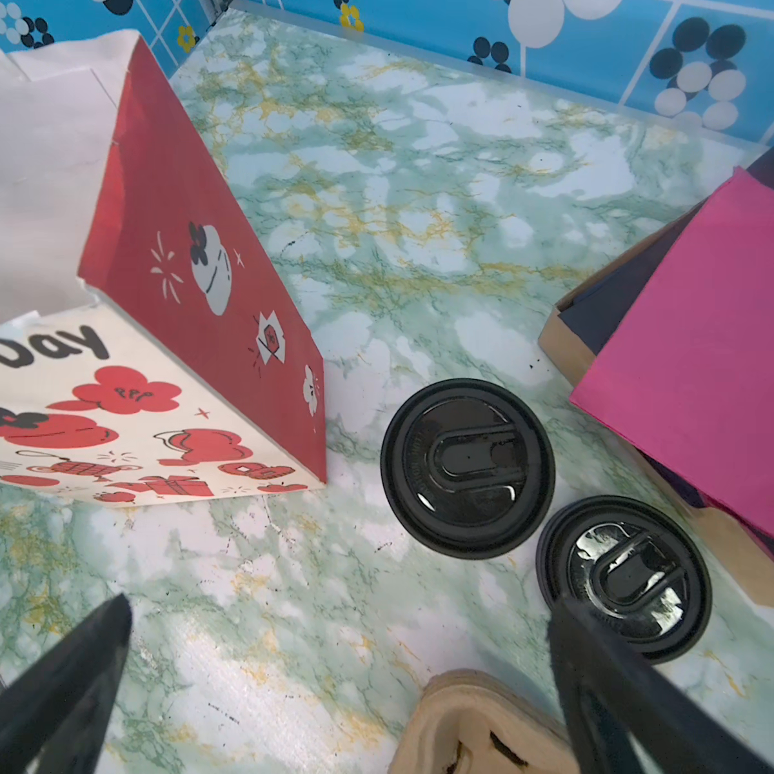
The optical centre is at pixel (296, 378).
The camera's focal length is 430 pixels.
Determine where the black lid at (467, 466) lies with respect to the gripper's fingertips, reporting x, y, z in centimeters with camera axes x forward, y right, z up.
(12.2, 6.6, 0.8)
